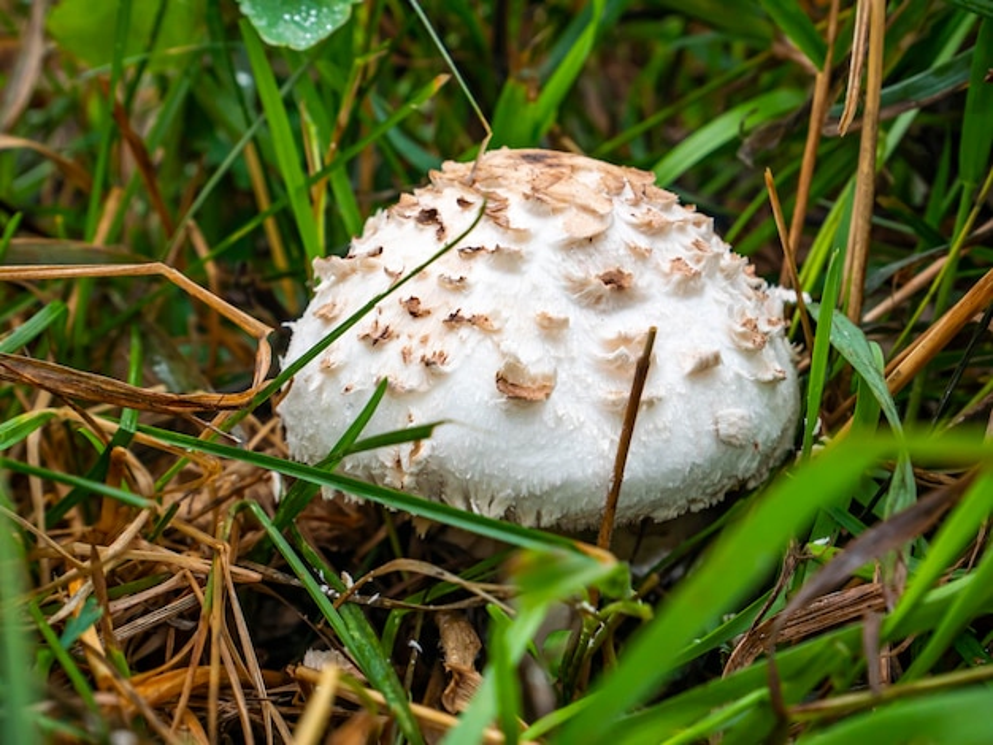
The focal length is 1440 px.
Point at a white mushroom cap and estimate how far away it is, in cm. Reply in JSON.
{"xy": [551, 344], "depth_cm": 25.9}
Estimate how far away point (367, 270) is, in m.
0.278
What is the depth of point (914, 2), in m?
0.330
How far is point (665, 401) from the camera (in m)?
0.256
